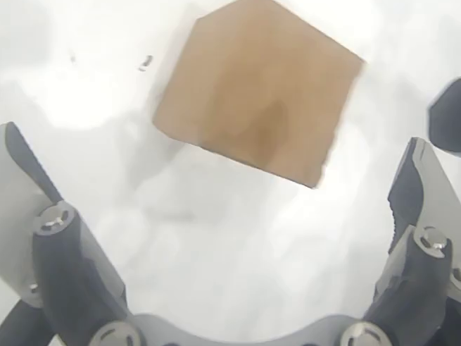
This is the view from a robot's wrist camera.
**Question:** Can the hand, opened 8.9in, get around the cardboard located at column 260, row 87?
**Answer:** Yes.

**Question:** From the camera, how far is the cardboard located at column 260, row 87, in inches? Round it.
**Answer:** 7

